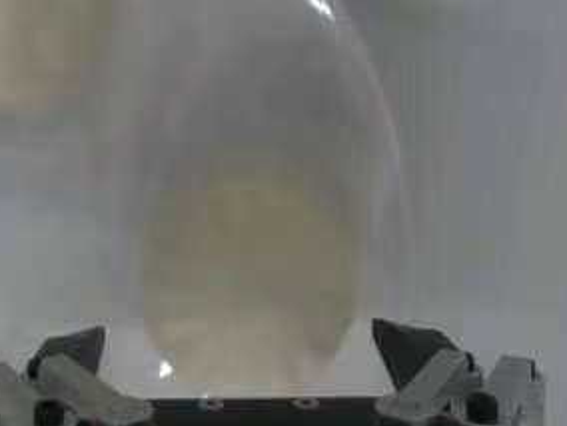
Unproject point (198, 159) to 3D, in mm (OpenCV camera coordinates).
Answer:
(-32, -20, 242)

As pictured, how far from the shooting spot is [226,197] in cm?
24.7

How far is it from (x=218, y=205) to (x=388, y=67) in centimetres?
9.4

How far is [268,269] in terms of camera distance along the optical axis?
0.255m

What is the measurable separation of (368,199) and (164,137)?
84 millimetres

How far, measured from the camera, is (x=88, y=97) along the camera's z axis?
22.4 centimetres

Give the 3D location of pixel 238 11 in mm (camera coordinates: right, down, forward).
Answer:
(-17, -73, 235)

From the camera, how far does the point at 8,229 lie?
22.2cm

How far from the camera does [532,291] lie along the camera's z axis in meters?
0.320

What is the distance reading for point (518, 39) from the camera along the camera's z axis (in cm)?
30.1

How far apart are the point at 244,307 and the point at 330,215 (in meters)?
0.049

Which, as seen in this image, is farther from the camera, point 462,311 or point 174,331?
point 462,311

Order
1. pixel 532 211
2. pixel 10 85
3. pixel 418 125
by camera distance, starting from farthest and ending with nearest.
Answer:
pixel 532 211 > pixel 418 125 > pixel 10 85

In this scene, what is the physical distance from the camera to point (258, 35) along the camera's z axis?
9.41 inches

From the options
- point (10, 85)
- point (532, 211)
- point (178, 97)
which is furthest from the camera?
point (532, 211)

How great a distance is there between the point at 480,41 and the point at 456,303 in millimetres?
115

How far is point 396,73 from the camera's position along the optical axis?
279 mm

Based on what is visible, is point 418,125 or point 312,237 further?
point 418,125

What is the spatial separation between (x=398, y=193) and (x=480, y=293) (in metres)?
0.072

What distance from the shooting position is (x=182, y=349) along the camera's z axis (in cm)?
25.0

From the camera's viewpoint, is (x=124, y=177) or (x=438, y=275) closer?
(x=124, y=177)

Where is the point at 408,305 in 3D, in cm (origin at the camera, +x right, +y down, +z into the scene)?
(5.1, 3.8, 28.1)

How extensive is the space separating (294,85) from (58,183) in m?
0.093
